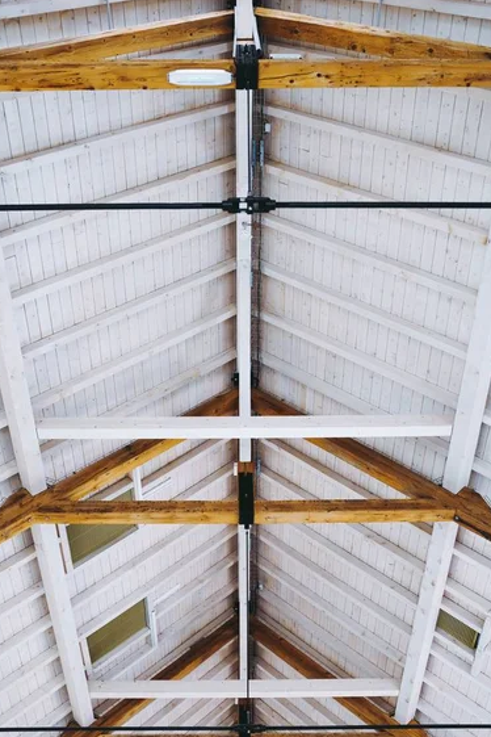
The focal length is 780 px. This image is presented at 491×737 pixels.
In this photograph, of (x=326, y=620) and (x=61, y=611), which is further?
(x=326, y=620)

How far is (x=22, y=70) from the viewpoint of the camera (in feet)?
18.7

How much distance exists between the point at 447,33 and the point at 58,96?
11.1ft

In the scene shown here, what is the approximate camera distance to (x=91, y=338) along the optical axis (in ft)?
26.5

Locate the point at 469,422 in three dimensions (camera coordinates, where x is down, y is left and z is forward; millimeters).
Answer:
(525, -2183, 7579)

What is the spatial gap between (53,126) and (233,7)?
2235 millimetres

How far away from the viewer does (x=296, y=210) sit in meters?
8.50

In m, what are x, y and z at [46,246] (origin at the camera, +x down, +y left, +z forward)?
(-1.15, 1.87, 7.30)

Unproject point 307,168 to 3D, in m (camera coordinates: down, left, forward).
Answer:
(-2.11, -0.66, 8.22)

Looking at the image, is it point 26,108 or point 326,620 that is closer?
point 26,108

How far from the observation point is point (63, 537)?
8696 millimetres

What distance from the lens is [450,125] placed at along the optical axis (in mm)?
6914

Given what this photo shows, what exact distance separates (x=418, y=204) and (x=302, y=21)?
7.13 ft

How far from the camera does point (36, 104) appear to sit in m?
6.68

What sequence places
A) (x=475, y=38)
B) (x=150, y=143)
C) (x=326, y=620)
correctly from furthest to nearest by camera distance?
1. (x=326, y=620)
2. (x=150, y=143)
3. (x=475, y=38)

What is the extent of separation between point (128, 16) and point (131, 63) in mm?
1537

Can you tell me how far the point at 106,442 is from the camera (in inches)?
346

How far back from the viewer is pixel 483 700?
9.01 m

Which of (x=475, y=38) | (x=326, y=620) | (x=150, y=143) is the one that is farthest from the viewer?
(x=326, y=620)

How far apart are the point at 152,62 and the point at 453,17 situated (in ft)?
8.60

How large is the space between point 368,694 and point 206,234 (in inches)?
234

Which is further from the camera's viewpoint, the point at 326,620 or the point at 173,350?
the point at 326,620

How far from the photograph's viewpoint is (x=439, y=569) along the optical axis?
27.8 feet
